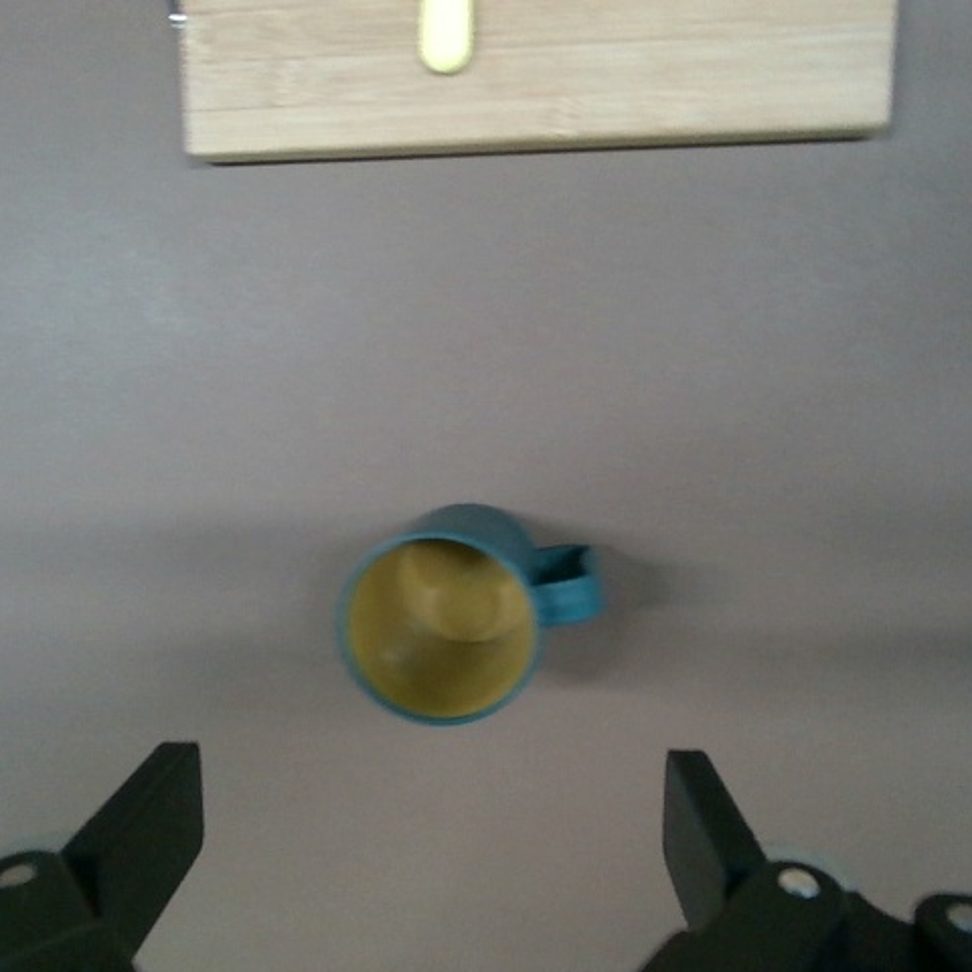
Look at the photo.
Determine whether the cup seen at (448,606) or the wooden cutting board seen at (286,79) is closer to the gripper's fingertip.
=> the cup
